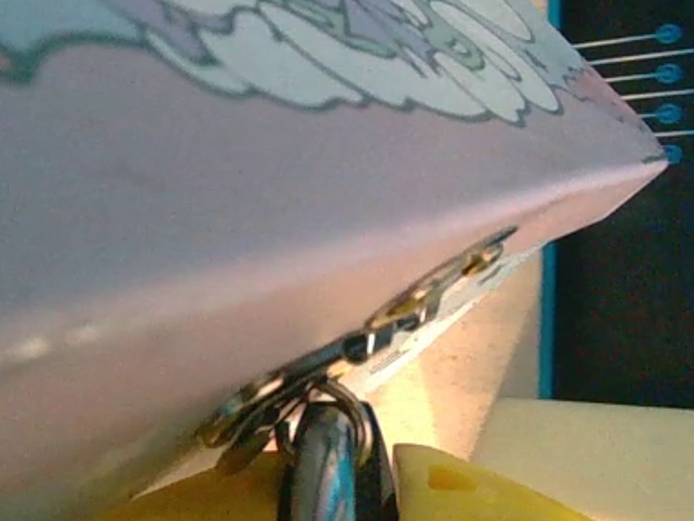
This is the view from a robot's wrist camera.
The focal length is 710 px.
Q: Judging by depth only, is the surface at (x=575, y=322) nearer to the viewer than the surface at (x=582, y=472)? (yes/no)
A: no
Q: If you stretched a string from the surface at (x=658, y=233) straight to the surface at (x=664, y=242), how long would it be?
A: 0.9 cm
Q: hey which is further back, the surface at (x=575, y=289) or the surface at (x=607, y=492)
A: the surface at (x=575, y=289)
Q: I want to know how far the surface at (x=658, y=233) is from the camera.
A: 61.3 cm
